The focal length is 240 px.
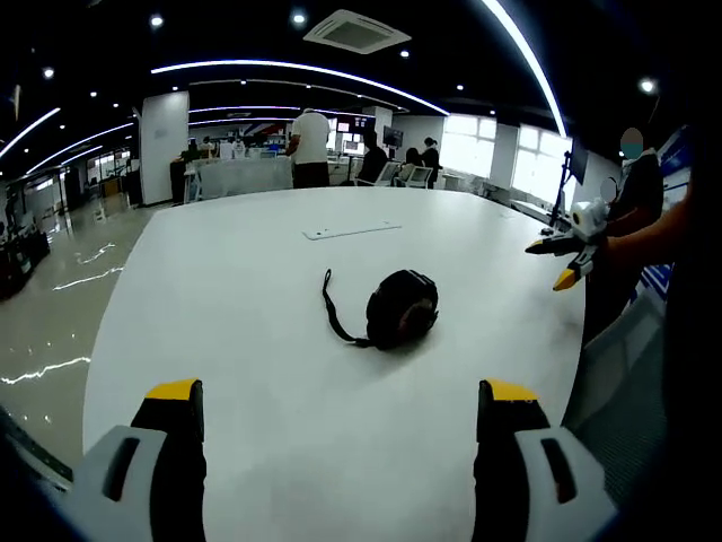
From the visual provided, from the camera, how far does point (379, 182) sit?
312.8cm

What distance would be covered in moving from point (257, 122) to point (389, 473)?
295.71 inches

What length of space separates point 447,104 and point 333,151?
395.1 centimetres

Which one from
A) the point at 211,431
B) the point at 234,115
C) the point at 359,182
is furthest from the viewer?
the point at 234,115

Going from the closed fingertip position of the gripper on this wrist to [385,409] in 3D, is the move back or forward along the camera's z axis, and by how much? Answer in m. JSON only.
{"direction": "forward", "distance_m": 0.086}

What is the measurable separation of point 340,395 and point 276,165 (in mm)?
1089

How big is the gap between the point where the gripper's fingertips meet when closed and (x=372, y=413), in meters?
0.110

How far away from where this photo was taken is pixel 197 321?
27.0 cm

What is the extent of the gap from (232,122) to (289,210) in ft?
22.466

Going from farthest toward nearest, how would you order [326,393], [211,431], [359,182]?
[359,182] → [326,393] → [211,431]

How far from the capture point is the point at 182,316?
10.64 inches

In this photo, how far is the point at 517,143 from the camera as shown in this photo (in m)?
4.035

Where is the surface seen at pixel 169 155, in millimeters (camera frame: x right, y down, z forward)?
(-3959, -2614, 3592)

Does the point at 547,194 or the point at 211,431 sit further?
the point at 547,194

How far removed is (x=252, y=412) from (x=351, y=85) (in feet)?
21.574

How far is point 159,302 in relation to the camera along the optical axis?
286 mm

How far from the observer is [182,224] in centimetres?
59.2

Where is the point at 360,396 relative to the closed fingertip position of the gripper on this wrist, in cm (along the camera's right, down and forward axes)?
(0.6, 6.2, 9.8)

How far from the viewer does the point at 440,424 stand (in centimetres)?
18.6

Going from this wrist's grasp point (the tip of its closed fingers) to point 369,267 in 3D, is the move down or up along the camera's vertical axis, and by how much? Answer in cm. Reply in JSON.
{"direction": "up", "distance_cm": 7.3}

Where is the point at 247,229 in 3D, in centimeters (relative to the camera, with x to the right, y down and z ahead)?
(-26.6, -11.6, 56.9)

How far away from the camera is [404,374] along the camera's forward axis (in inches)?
9.48

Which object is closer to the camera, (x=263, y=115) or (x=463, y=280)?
(x=463, y=280)

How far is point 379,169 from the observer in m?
2.990

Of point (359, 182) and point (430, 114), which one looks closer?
point (359, 182)

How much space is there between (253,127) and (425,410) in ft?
24.319

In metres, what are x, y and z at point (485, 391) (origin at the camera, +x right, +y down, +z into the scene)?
(0.065, 0.056, 0.092)
